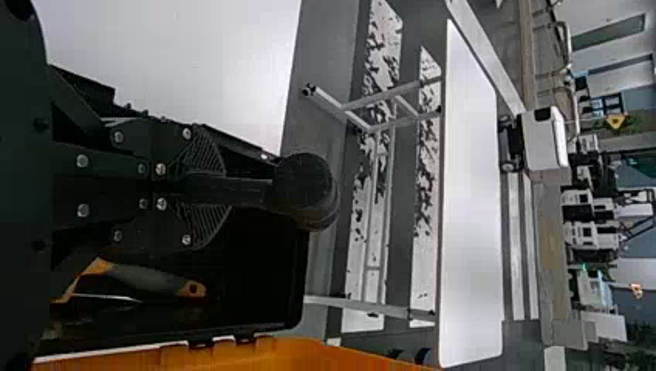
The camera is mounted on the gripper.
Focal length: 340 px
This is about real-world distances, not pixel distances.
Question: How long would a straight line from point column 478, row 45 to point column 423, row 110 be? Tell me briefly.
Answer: Estimated: 6.6 ft.

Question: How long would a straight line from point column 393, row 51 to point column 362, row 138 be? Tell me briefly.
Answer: Estimated: 2.7 ft.

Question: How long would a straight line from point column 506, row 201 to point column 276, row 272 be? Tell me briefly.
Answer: Estimated: 14.8 ft.

